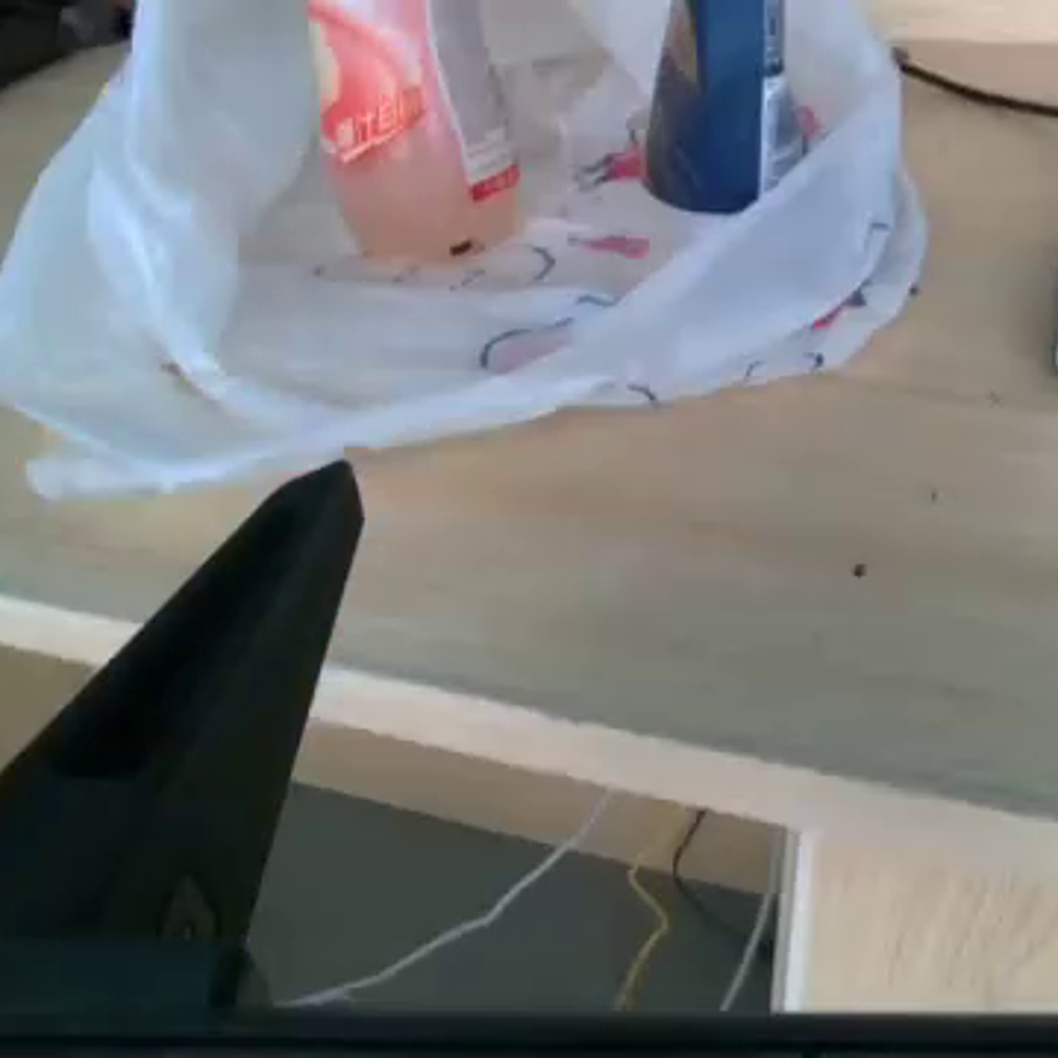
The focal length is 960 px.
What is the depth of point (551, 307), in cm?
30.7
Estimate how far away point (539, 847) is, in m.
1.203
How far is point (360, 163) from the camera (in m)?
0.328
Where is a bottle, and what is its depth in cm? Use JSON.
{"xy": [415, 119], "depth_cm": 32.0}
